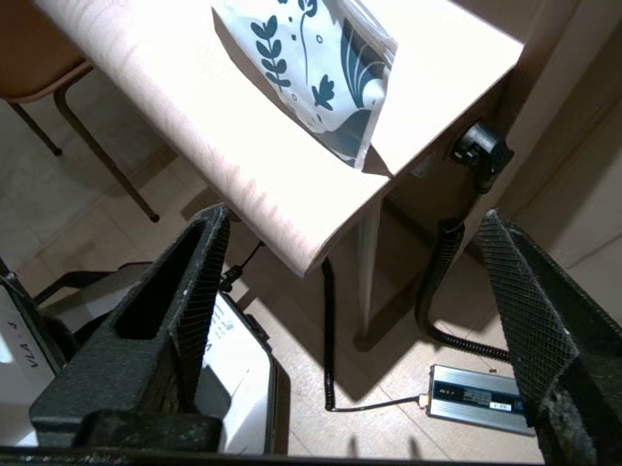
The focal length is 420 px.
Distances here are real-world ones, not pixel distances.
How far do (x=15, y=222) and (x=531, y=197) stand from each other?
4.390 feet

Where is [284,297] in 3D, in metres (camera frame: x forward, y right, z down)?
(1.027, -0.063, 0.158)

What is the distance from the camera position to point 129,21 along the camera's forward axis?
0.32 meters

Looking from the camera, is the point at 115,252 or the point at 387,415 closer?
the point at 387,415

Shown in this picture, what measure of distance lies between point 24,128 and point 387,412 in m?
1.36

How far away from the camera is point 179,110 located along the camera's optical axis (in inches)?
11.66

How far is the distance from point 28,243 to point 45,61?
59.8 cm

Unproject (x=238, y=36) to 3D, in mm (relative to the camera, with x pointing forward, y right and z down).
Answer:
(254, -44, -120)

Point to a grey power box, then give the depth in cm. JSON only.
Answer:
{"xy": [474, 398], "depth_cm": 89.8}

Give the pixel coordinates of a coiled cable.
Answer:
(328, 337)

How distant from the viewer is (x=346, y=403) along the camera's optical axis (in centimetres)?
92.8

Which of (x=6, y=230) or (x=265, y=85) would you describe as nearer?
(x=265, y=85)

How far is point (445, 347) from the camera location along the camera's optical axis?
0.95 meters

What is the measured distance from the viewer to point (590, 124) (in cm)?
49.7

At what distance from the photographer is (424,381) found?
92.6cm

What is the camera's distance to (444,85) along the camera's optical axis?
0.28 meters

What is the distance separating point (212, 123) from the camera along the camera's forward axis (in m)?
0.28

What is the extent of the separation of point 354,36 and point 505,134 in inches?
7.64

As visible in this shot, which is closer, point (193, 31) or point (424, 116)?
point (424, 116)
